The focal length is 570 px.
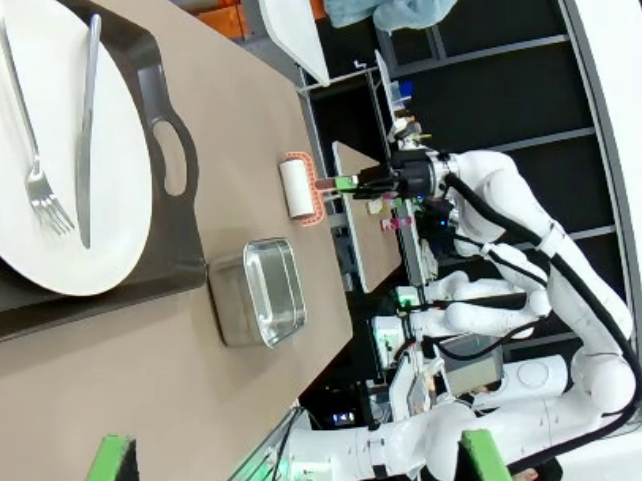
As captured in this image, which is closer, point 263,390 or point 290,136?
point 263,390

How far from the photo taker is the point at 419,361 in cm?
262.7

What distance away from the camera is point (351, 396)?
2.411 m

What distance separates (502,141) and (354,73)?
1.438m

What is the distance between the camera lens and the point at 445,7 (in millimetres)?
1909

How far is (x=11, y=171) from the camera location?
14.34 inches

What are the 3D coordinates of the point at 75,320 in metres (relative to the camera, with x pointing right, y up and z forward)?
(-0.177, -0.056, 0.386)

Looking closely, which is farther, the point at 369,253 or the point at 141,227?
the point at 369,253

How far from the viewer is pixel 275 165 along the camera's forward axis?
3.310 ft

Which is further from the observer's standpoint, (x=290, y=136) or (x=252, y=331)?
(x=290, y=136)

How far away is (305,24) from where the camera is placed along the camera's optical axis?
1.605 meters

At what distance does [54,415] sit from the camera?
1.211 ft

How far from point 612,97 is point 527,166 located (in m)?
0.986

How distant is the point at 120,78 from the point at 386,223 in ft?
7.585

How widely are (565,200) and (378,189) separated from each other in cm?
422.0

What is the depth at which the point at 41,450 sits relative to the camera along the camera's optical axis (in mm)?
346

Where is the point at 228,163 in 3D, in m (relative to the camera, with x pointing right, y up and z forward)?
(-0.129, 0.109, 0.797)

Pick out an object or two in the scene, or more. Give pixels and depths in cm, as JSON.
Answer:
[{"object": "plate", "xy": [22, 154], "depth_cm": 38.1}]
